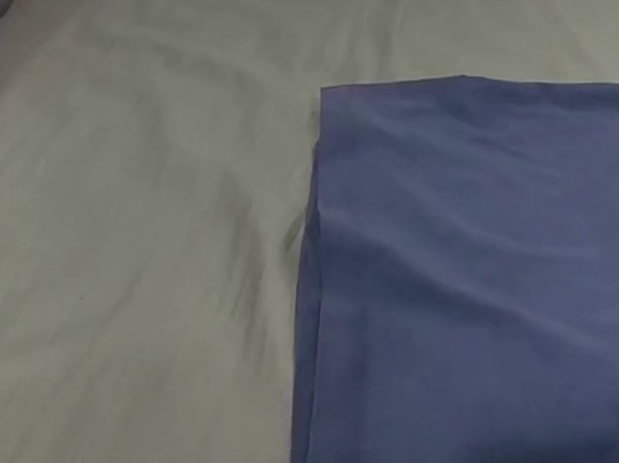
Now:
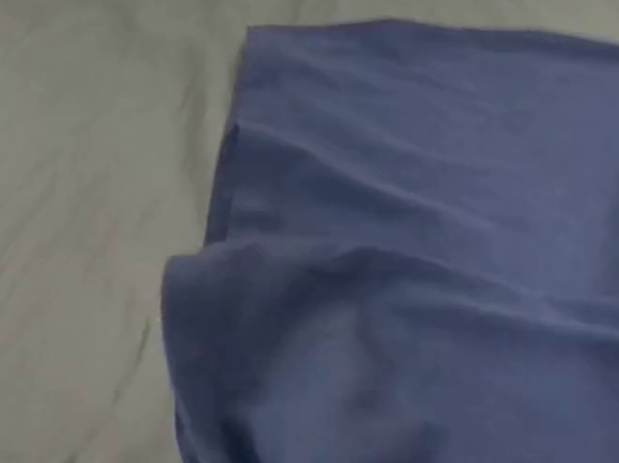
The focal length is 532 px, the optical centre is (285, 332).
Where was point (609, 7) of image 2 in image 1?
out of view
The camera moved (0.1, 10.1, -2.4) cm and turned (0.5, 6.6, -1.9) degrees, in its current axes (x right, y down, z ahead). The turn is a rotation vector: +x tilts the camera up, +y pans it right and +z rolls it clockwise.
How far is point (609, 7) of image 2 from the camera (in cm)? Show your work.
Same point in image 1: out of view, so can't triangulate
Estimated depth ≈ 38.2 cm
